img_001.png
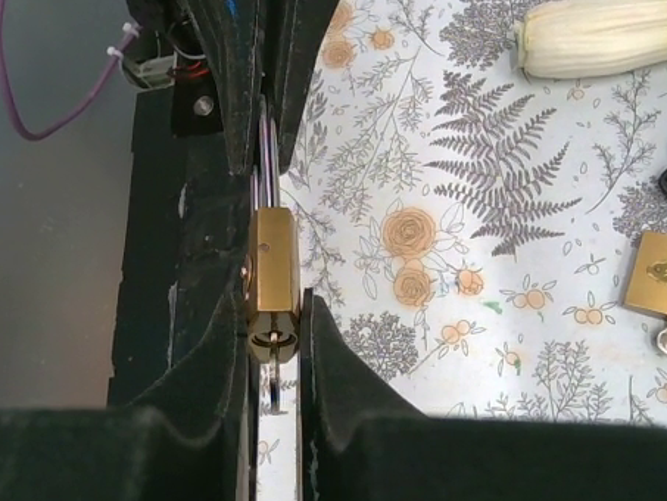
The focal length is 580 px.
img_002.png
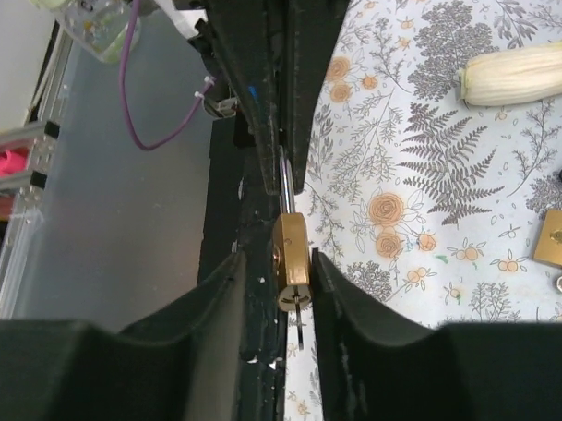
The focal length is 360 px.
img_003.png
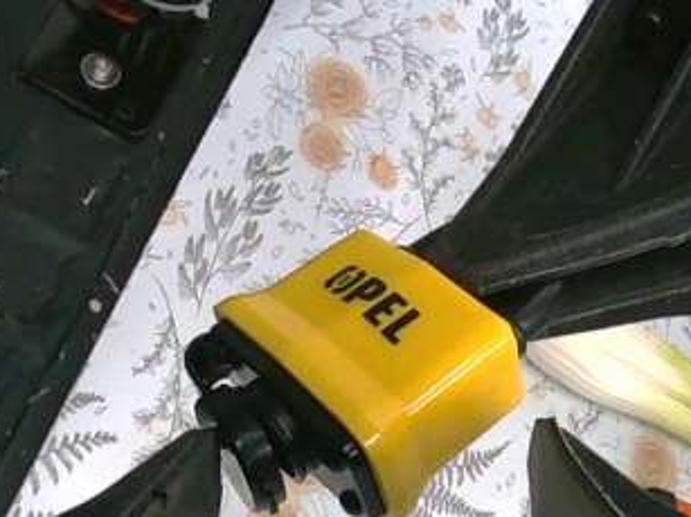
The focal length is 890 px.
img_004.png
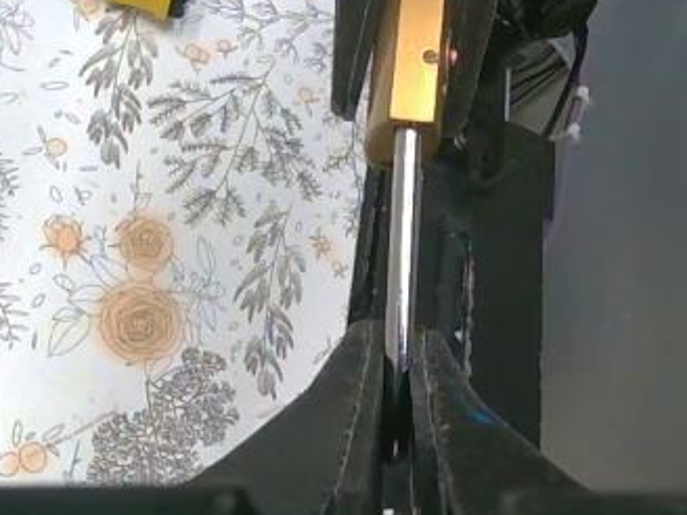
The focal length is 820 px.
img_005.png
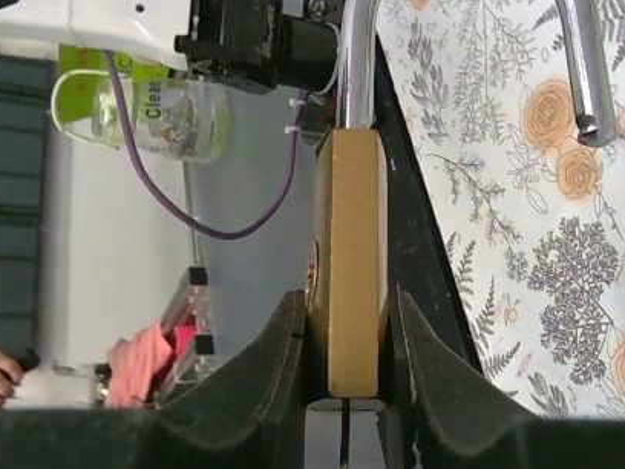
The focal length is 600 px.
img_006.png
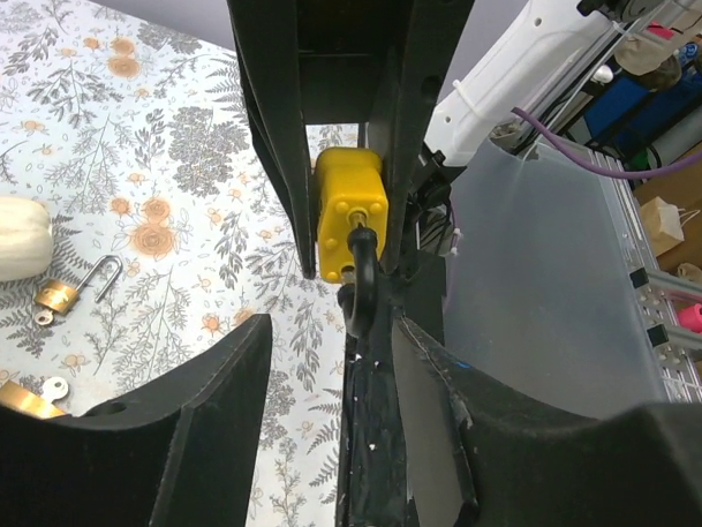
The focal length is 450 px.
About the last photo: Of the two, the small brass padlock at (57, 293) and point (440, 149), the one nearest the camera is the small brass padlock at (57, 293).
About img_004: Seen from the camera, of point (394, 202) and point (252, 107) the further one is point (252, 107).
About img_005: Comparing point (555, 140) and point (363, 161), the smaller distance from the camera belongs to point (363, 161).
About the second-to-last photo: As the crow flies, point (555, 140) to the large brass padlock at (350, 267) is 25.8 cm.
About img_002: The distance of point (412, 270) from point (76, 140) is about 64.9 cm.
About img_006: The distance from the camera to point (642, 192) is 221.8 cm.
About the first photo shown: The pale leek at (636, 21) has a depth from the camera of 39.7 cm.
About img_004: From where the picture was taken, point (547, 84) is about 58.9 cm away.
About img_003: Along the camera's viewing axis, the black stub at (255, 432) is 14.5 cm out.
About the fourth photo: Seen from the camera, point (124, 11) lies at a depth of 46.1 cm.
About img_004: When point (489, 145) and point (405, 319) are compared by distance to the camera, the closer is point (405, 319).
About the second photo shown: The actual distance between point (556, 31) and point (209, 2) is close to 45.1 cm.
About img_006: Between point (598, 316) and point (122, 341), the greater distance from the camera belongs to point (598, 316).
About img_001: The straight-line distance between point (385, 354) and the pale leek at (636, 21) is 28.1 cm.
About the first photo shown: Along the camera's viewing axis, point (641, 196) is 40.2 cm out.
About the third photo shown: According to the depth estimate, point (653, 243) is 15.8 cm from the camera.
